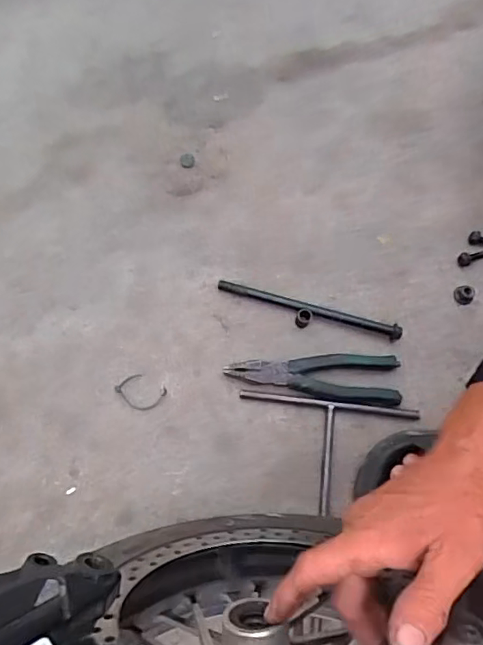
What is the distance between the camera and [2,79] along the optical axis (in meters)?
0.65

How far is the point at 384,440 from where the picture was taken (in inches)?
22.05

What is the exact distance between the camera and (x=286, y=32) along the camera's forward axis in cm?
75.6

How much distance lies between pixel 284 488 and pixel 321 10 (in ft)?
2.12

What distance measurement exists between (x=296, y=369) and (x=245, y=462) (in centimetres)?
11.3

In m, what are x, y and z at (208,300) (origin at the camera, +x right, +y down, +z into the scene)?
(-0.038, -0.025, 0.604)

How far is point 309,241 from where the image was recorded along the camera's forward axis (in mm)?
639

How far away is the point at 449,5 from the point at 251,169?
408 mm

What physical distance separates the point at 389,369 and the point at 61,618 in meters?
0.44

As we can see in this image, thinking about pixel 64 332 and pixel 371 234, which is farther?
pixel 371 234

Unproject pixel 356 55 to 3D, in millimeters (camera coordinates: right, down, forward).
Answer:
(156, -362, 732)

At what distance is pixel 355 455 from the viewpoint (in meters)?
0.56

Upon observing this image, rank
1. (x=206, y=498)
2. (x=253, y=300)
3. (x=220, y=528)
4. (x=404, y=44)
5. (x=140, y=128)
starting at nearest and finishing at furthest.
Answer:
(x=220, y=528)
(x=206, y=498)
(x=253, y=300)
(x=140, y=128)
(x=404, y=44)

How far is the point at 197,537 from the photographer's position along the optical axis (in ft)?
1.36

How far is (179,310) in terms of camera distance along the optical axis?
60.0 cm

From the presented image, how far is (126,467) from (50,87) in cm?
46.2

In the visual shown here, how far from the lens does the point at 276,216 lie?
65.3 centimetres

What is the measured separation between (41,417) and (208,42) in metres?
0.53

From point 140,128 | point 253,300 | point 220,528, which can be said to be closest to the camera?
point 220,528

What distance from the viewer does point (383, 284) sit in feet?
2.06

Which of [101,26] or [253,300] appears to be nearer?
[253,300]

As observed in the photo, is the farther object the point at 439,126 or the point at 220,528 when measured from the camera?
the point at 439,126

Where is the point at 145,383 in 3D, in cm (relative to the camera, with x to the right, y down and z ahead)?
(-10.4, 6.6, 56.5)
